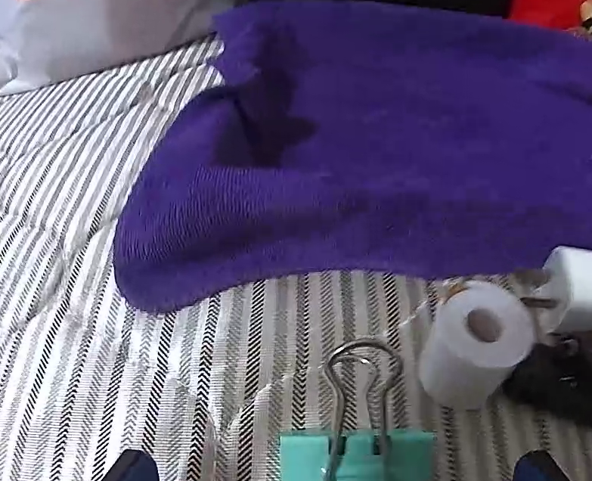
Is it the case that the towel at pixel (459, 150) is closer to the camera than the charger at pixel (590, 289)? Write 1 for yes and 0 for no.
0
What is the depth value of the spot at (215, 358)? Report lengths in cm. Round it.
15 cm.
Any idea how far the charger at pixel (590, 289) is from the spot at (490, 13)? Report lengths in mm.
283 mm.
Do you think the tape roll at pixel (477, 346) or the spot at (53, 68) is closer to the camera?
The tape roll at pixel (477, 346).
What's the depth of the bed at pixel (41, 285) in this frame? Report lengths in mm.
175 mm.
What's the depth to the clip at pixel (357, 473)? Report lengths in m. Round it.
0.11 m.
